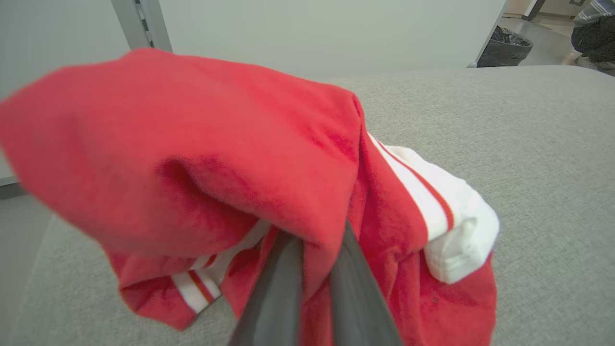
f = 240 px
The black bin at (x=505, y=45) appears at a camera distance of 33.3 inches.
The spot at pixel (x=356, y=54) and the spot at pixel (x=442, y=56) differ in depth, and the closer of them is the spot at pixel (x=356, y=54).
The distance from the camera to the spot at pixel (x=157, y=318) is 4.7 inches.
